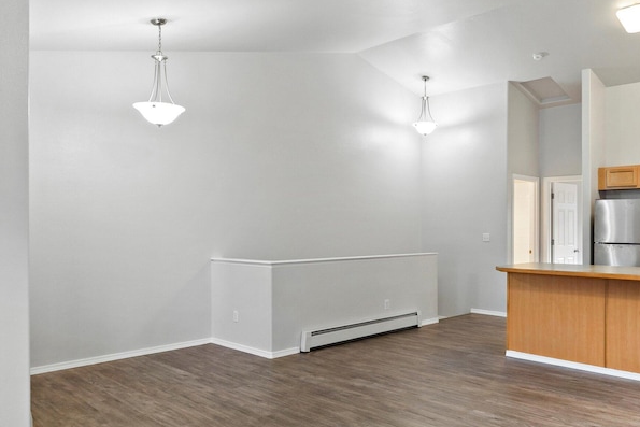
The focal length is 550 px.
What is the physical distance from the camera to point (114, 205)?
18.0 ft

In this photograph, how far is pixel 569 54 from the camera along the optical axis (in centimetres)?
599

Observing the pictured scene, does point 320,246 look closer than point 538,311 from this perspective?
No

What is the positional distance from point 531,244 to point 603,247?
171cm

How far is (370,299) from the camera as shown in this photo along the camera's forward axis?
6076mm

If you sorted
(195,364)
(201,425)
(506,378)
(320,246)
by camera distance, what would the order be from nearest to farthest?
1. (201,425)
2. (506,378)
3. (195,364)
4. (320,246)

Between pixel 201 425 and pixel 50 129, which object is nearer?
pixel 201 425

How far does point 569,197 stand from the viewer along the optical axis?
751 centimetres

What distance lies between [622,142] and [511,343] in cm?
331

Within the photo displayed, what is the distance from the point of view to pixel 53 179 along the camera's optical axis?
5.17 metres

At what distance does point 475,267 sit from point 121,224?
4.40m

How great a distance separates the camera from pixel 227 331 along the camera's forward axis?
5.83m

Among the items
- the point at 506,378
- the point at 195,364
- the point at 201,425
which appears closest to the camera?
the point at 201,425

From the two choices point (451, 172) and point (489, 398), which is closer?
point (489, 398)

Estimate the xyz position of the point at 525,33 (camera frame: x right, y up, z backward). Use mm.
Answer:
(2261, 1974, -5773)

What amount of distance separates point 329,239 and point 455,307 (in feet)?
6.75

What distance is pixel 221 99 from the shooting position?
6.12 metres

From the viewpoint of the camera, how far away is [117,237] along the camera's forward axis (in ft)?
18.0

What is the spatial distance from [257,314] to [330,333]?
30.1 inches

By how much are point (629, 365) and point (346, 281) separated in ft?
9.55

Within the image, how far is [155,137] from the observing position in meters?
5.74

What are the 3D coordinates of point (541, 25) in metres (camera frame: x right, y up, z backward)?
(2.35, 1.99, -5.53)

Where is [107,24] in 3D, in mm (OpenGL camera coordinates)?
(-1536, 1395, -4377)
